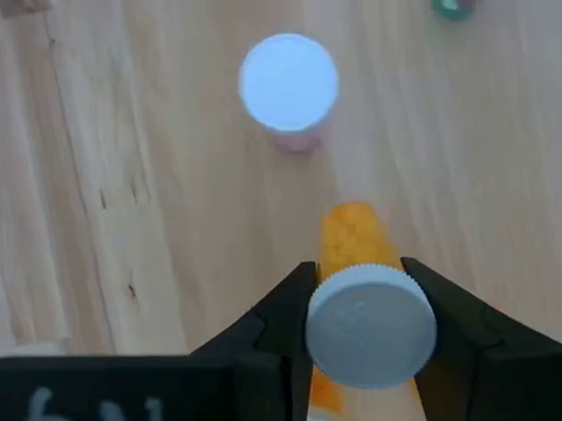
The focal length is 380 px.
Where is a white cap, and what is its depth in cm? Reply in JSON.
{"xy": [371, 329], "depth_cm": 7.2}
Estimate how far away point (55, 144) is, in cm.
30.1
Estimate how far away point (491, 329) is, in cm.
6.6
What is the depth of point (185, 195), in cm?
16.1
